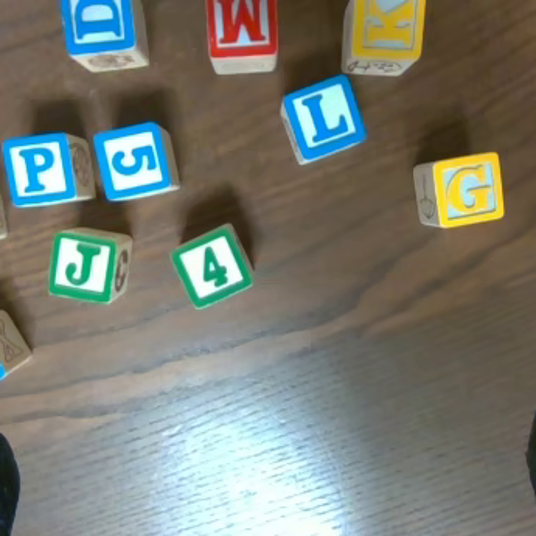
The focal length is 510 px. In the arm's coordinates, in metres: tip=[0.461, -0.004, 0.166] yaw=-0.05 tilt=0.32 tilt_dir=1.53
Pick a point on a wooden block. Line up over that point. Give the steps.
Wooden block: pixel (459, 184)
Going straight down, the gripper lands at: (258, 308)
Error right in the picture ≈ 0.090 m
Error up in the picture ≈ 0.064 m
Picture right, in the arm's axes = (cos(yaw), sin(yaw)) = (cos(-0.05), sin(-0.05)) = (0.999, -0.050)
Picture up, in the arm's axes = (-sin(yaw), cos(yaw)) = (0.050, 0.999)
Move = error right × picture right + error up × picture up = 0.090 × (0.999, -0.050) + 0.064 × (0.050, 0.999) = (0.093, 0.059) m
New position = tip + move = (0.461, -0.004) + (0.093, 0.059) = (0.554, 0.055) m
Distance to move = √(0.093² + 0.059²) = 0.110 m
Already lined up (within 0.02 m)? 0.110 ≥ 0.02, so no
